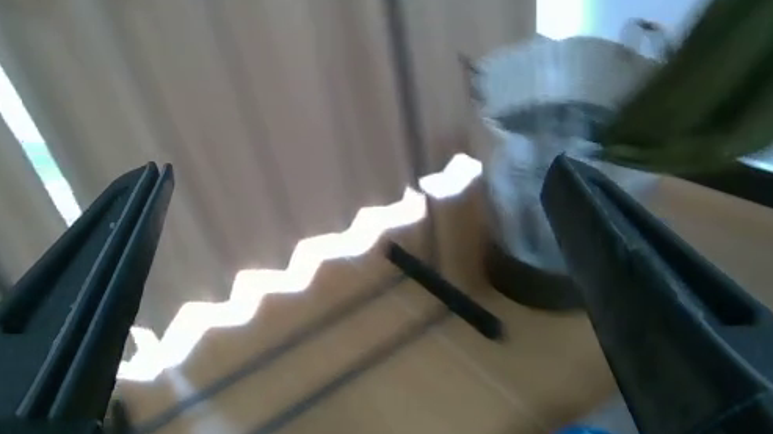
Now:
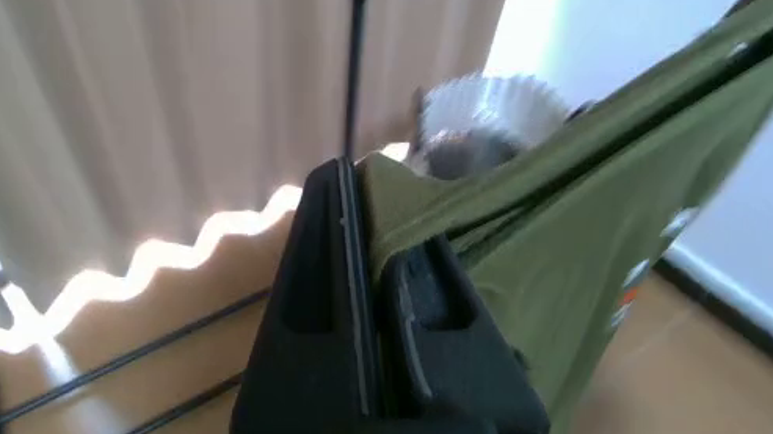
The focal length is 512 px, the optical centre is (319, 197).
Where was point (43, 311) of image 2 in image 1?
[160, 337]
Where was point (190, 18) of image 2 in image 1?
[260, 47]
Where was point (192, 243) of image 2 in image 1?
[285, 268]
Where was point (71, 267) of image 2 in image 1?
[185, 296]
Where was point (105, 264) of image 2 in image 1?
[211, 291]
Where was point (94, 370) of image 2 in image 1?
[214, 385]
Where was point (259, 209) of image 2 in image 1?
[342, 231]
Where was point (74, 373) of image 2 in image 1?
[197, 391]
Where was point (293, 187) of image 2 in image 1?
[375, 205]
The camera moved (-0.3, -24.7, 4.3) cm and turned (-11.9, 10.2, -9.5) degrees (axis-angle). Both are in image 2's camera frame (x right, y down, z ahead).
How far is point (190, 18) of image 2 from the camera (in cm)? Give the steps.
Same point in image 1: (260, 47)
Lens distortion: small
With the camera's turn undone = (260, 47) rotated by (11.9, -10.2, 9.5) degrees = (194, -103)
Parallax in y = -103 − 18 = -121 px
Pixels from centre = -103 − 197 = -300 px
Depth = (focal length × move down − pixels from centre × move ahead) ÷ parallax = (512 × (-24.7) − (-300) × 4.3) ÷ (-121) = (-12646.4 − (-1290)) ÷ (-121) = -11356.4 ÷ (-121) = 93.9 cm
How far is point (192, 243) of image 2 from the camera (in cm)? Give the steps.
Same point in image 1: (285, 268)
Lens distortion: small
With the camera's turn undone = (285, 268) rotated by (11.9, -10.2, 9.5) degrees = (189, 147)
Parallax in y = 147 − 243 = -96 px
Pixels from centre = 147 − 197 = -50 px
Depth = (focal length × move down − pixels from centre × move ahead) ÷ parallax = (512 × (-24.7) − (-50) × 4.3) ÷ (-96) = (-12646.4 − (-215)) ÷ (-96) = -12431.4 ÷ (-96) = 129.5 cm
